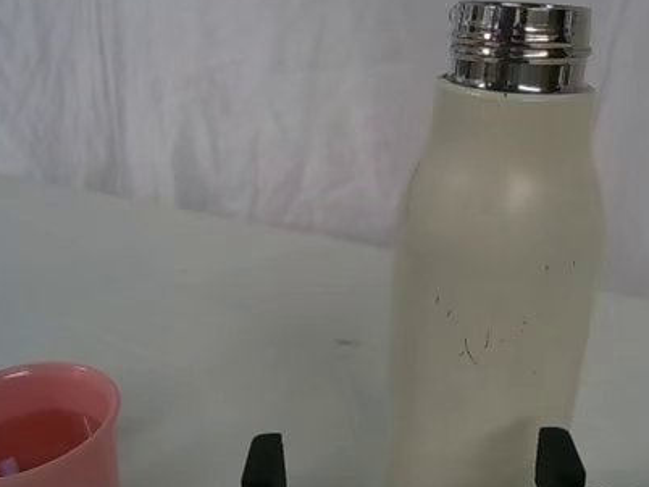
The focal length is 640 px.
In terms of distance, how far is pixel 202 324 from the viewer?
48.6 centimetres

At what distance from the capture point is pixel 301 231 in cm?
68.8

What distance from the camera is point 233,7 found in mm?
638

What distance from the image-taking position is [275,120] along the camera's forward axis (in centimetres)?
65.8

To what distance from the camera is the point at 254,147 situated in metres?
0.681

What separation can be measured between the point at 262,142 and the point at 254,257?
0.445 feet

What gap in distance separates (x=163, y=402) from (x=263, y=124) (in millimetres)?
350

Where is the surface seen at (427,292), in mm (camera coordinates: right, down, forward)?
(30, 15, 185)

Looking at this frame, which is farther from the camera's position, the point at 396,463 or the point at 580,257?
the point at 396,463

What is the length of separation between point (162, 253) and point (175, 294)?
8.9cm

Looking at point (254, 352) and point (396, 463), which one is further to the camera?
point (254, 352)

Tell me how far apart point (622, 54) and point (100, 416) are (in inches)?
17.52

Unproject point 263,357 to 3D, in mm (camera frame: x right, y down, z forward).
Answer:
(-41, 78, 442)

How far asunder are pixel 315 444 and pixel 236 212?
1.331 feet

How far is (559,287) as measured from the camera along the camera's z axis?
0.564ft

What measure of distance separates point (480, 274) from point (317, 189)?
1.630ft

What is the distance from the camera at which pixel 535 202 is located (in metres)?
0.166

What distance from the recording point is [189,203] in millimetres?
751

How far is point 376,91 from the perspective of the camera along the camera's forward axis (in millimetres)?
595

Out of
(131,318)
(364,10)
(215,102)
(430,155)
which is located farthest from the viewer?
(215,102)

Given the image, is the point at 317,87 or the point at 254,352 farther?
the point at 317,87

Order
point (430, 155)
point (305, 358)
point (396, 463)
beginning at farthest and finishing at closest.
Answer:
point (305, 358) → point (396, 463) → point (430, 155)

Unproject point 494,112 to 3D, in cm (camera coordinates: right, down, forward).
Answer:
(4.5, -3.5, 16.6)
